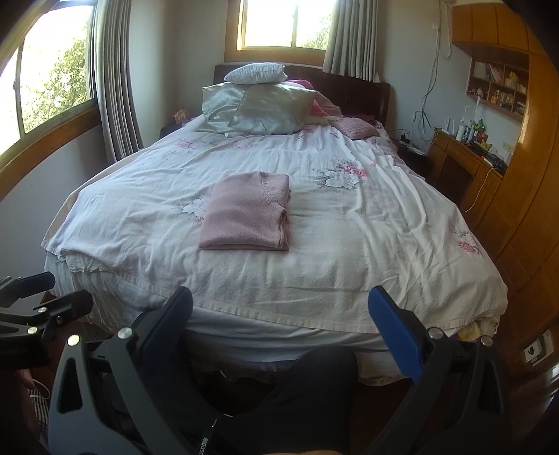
will need to grip the pink knitted garment, how wide is it
(in inches)
9.0 inches.
